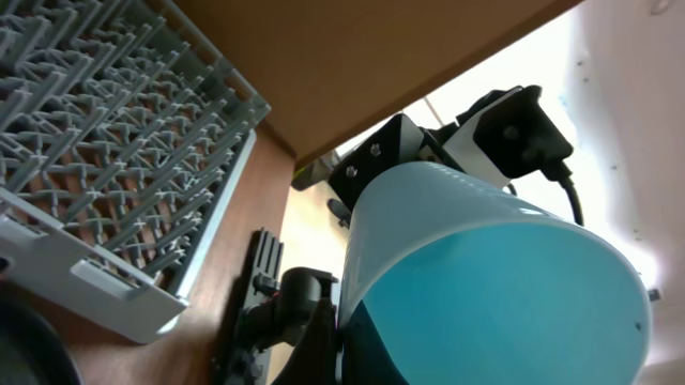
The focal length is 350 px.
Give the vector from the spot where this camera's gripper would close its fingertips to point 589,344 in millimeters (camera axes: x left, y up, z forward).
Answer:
(-69, -8, 0)

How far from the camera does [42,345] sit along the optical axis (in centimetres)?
32.1

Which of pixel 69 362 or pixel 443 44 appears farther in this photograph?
pixel 443 44

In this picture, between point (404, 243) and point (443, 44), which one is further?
point (443, 44)

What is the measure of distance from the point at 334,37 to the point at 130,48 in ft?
1.224

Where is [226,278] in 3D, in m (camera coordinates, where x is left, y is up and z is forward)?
(0.185, -0.135, 0.549)

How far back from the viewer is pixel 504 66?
84.05 inches

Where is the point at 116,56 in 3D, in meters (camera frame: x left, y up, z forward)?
(0.350, 0.212, 0.531)

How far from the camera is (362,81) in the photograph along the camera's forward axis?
2.537 feet

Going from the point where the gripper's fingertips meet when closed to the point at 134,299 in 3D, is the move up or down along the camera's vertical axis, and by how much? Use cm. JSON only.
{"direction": "down", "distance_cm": 7.5}

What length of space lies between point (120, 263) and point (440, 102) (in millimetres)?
2274

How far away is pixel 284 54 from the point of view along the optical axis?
73.8 centimetres

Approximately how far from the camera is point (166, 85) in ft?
1.993

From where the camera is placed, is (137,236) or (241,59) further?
(241,59)

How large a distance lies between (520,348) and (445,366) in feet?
0.082

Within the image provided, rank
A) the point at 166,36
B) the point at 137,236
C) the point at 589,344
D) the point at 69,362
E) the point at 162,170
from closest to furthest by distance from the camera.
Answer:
the point at 589,344, the point at 69,362, the point at 137,236, the point at 162,170, the point at 166,36

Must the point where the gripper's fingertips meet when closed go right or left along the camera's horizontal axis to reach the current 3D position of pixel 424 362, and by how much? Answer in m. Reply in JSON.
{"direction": "right", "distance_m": 0.029}

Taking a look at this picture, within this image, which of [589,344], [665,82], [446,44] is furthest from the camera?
[665,82]

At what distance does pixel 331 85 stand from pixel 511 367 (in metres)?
0.741

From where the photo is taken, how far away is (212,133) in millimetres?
647

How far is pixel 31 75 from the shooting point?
1.394 feet

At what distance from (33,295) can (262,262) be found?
0.311 m

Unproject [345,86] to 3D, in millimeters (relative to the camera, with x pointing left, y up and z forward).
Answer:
(-5, 242, 784)

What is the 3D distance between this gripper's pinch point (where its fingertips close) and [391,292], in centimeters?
4.4

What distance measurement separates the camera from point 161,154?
1.741ft

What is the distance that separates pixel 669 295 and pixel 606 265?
13.263 feet

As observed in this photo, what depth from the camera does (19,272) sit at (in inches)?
12.66
